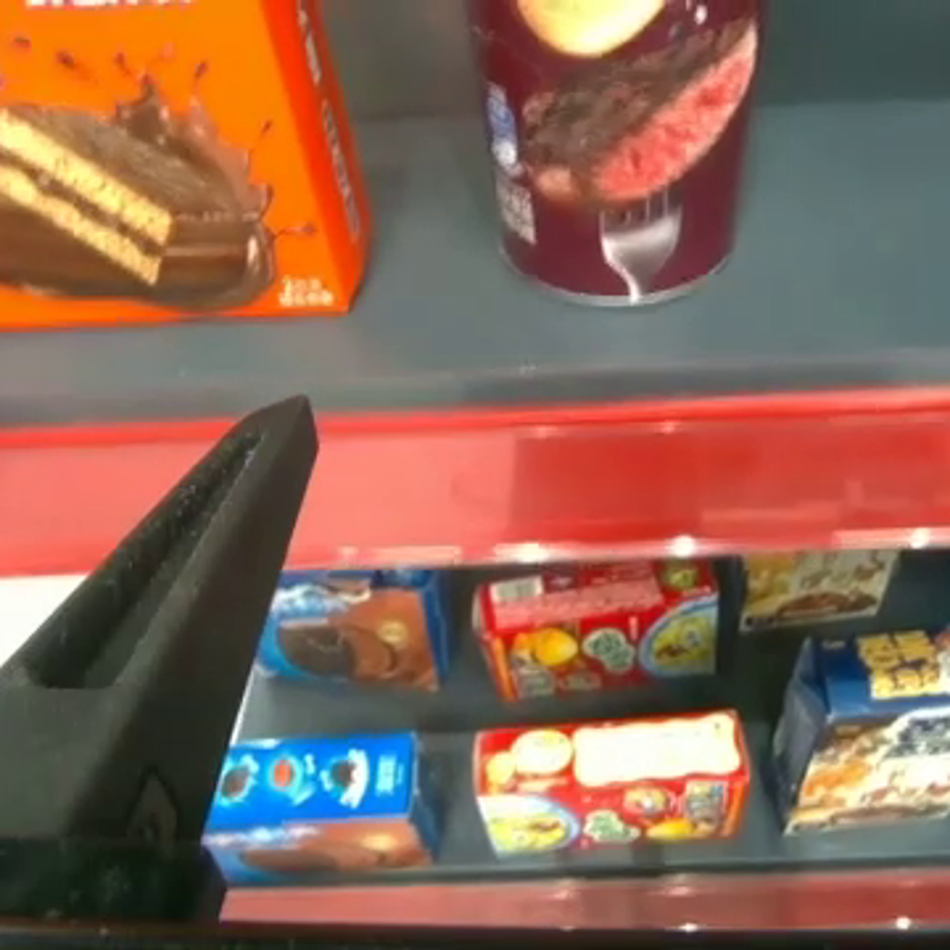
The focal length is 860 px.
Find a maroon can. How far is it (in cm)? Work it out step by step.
Location: (616, 133)
Edge pixels: (492, 151), (742, 151)
Size in pixels = 742 - 492 = 250 px
True size ≈ 6.0 cm
Depth = focal length × true size / size in pixels = 860 × 6.0 / 250 = 20.6 cm
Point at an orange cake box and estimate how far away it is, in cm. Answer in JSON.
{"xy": [27, 159], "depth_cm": 19.6}
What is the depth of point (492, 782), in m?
0.471
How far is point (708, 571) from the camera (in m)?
0.539
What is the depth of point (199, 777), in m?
0.089
